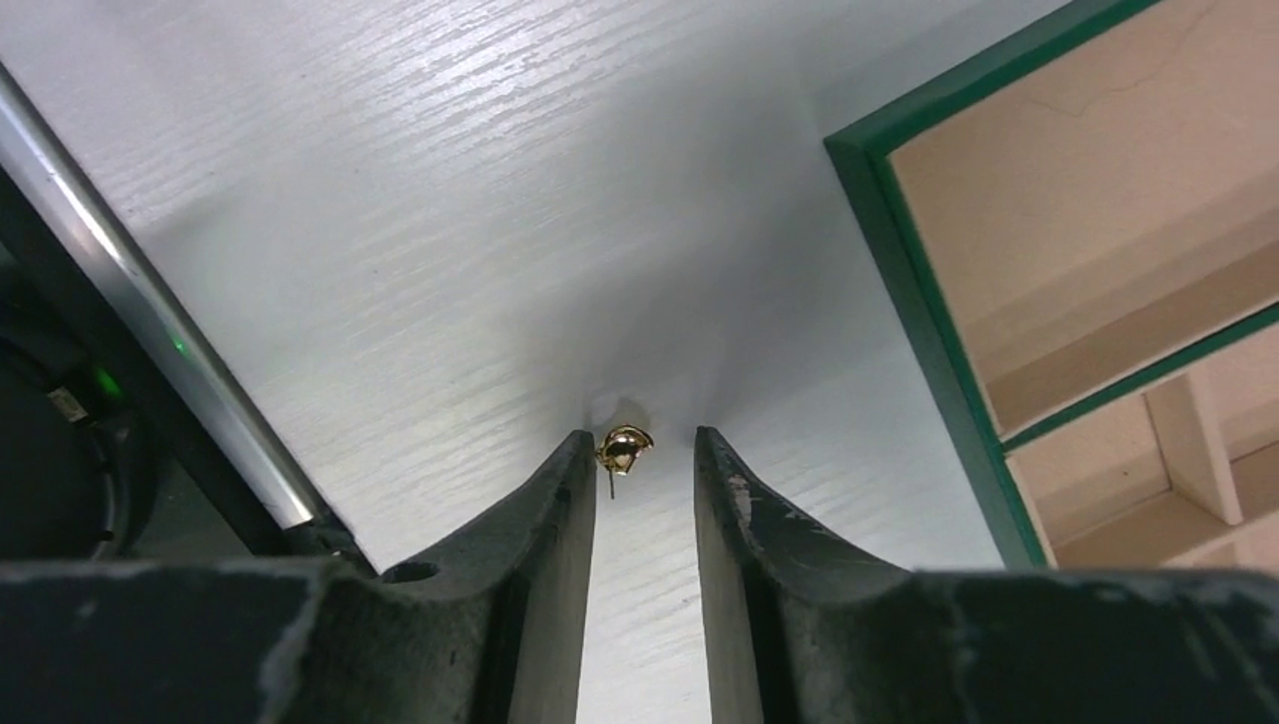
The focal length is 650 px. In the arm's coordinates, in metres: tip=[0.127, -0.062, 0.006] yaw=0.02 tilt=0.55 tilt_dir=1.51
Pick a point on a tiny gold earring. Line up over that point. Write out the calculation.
Tiny gold earring: pixel (628, 441)
Where the gripper would land: (641, 445)
Gap right in the image ≈ -0.003 m
Gap up in the image ≈ 0.001 m
Image right, in the arm's axes = (cos(yaw), sin(yaw)) = (cos(0.02), sin(0.02)) = (1.000, 0.020)
Image up, in the arm's axes = (-sin(yaw), cos(yaw)) = (-0.020, 1.000)
Move = gap right · image right + gap up · image up = -0.003 · (1.000, 0.020) + 0.001 · (-0.020, 1.000) = (-0.003, 0.001) m
New position = tip + move = (0.127, -0.062) + (-0.003, 0.001) = (0.124, -0.061) m
Length of the move = √((-0.003)² + 0.001²) = 0.003 m
Lined up before the move (within 0.02 m)? 0.003 < 0.02, so yes
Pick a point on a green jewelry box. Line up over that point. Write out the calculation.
Green jewelry box: pixel (1059, 181)
Where the gripper would land: (641, 445)
Gap right in the image ≈ 0.084 m
Gap up in the image ≈ 0.057 m
Image right, in the arm's axes = (cos(yaw), sin(yaw)) = (cos(0.02), sin(0.02)) = (1.000, 0.020)
Image up, in the arm's axes = (-sin(yaw), cos(yaw)) = (-0.020, 1.000)
Move = gap right · image right + gap up · image up = 0.084 · (1.000, 0.020) + 0.057 · (-0.020, 1.000) = (0.083, 0.059) m
New position = tip + move = (0.127, -0.062) + (0.083, 0.059) = (0.210, -0.003) m
Length of the move = √(0.083² + 0.059²) = 0.102 m
Lined up before the move (within 0.02 m)? 0.102 ≥ 0.02, so no
